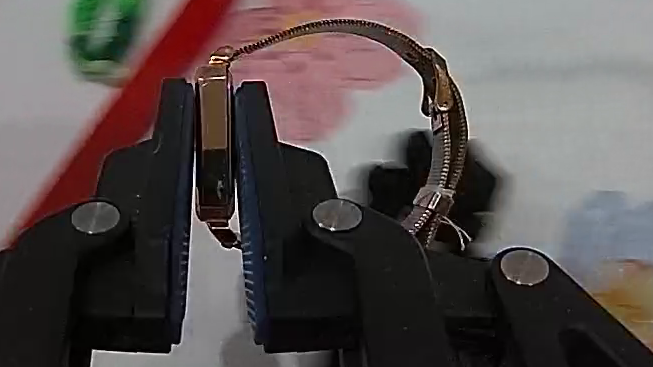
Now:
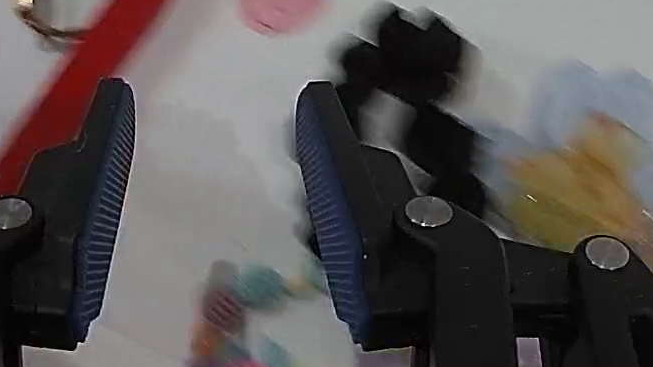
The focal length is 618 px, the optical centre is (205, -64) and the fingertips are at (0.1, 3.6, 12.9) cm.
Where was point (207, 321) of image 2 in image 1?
out of view
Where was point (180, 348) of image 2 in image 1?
out of view
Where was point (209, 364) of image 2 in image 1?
out of view
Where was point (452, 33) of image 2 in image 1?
[483, 158]
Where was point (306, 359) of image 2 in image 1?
out of view
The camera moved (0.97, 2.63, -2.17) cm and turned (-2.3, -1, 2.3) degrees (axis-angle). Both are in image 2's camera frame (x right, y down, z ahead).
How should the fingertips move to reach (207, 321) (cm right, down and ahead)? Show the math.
Same point in image 1: out of view, so can't triangulate
Depth ≈ 16.5 cm
Right of the camera ≈ 0.0 cm
Down from the camera ≈ 12.0 cm
Offset = (right, down, depth) − fingertips = (0.0, 12.0, 16.5) − (0.1, 3.6, 12.9) = (-0.1, 8.4, 3.6) cm
Between the fingers? no
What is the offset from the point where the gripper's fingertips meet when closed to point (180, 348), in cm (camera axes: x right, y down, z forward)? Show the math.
Same point in image 1: out of view, so can't triangulate
Depth ≈ 16.2 cm
Right of the camera ≈ -0.8 cm
Down from the camera ≈ 12.9 cm
Offset = (right, down, depth) − fingertips = (-0.8, 12.9, 16.2) − (0.1, 3.6, 12.9) = (-0.9, 9.3, 3.3) cm
Between the fingers? no
